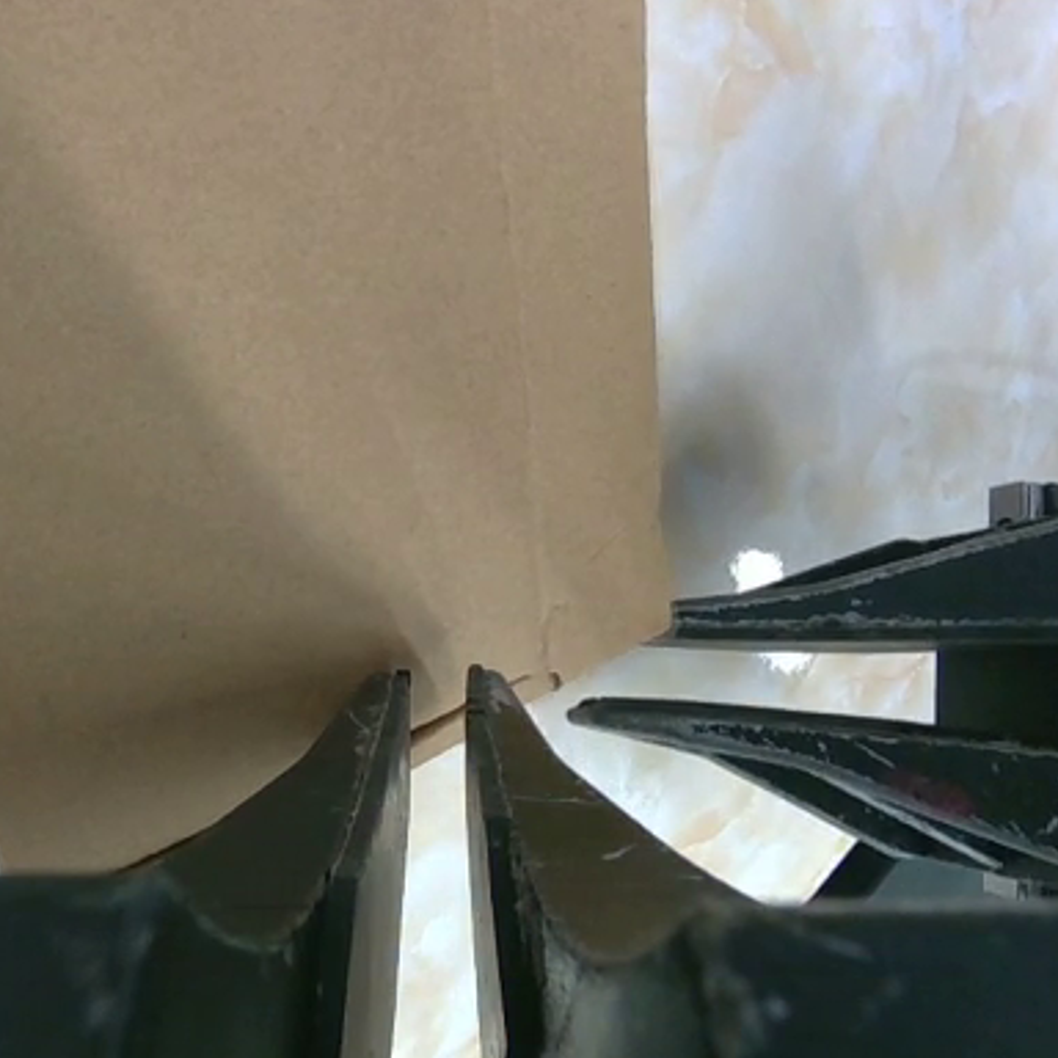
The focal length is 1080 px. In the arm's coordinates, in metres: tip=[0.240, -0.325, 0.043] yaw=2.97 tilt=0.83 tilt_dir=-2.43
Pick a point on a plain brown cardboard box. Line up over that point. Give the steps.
Plain brown cardboard box: at (221, 312)
Going straight down, the gripper lands at: (416, 691)
Gap right in the picture ~ -0.027 m
Gap up in the picture ~ 0.053 m
Picture right, in the arm's axes = (cos(yaw), sin(yaw)) = (cos(2.97), sin(2.97)) = (-0.985, 0.171)
Picture up, in the arm's axes = (-sin(yaw), cos(yaw)) = (-0.171, -0.985)
Move = gap right * picture right + gap up * picture up = -0.027 * (-0.985, 0.171) + 0.053 * (-0.171, -0.985) = (0.018, -0.057) m
New position = tip + move = (0.240, -0.325) + (0.018, -0.057) = (0.258, -0.382) m
Distance to move = sqrt(0.018**2 + (-0.057)**2) = 0.060 m
Already lined up (within 0.02 m)? 0.060 >= 0.02, so no
